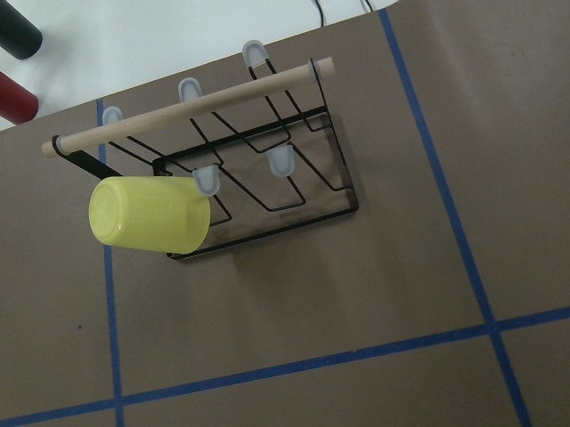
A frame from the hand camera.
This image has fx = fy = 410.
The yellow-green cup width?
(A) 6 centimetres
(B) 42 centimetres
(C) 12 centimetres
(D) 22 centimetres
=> (A)
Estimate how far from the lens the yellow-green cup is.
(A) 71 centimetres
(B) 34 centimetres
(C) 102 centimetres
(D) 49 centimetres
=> (B)
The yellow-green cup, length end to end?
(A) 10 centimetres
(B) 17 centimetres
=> (A)
